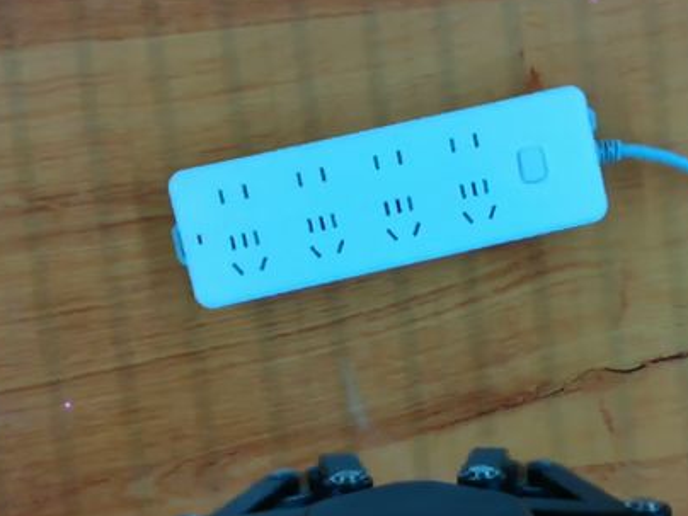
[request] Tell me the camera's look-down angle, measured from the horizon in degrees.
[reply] 87 deg
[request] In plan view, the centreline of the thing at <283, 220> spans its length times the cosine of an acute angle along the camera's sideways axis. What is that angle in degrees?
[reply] 13 deg
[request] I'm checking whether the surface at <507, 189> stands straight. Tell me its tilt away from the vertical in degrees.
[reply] 89 deg
